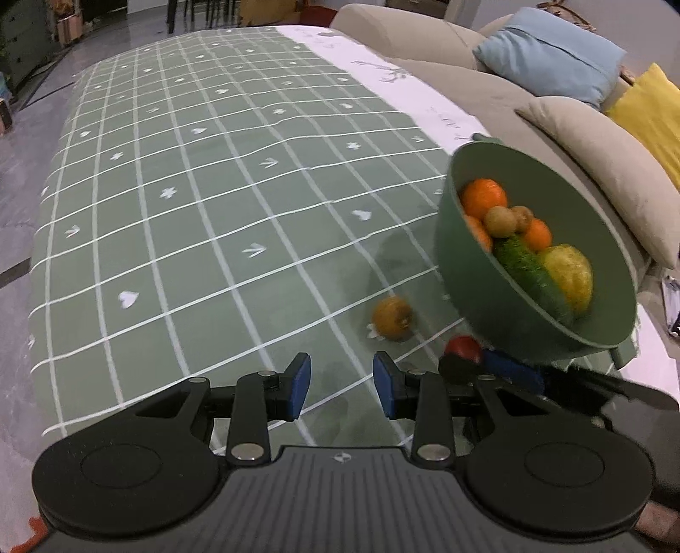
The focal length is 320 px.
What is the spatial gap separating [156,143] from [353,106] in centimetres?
25.5

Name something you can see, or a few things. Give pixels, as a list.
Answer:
- yellow cushion (650, 114)

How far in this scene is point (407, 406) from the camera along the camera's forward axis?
98mm

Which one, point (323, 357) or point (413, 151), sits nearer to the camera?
point (323, 357)

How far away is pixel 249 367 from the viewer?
182mm

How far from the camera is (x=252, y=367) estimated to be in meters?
0.182

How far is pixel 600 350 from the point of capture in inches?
5.66

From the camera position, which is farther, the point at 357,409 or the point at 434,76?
the point at 434,76

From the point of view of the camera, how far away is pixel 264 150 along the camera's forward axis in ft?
0.962

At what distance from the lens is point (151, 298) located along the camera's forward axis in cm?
19.0

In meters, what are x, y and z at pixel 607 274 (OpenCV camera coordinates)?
(0.244, -0.009, 0.215)

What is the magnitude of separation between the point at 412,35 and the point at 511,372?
874mm

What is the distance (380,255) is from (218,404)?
181mm

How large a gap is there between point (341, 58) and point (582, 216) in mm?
512

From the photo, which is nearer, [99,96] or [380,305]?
[380,305]

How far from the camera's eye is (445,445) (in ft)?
0.204

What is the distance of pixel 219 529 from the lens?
0.125 ft

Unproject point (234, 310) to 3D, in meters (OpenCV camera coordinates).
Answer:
(-0.070, 0.017, 0.199)
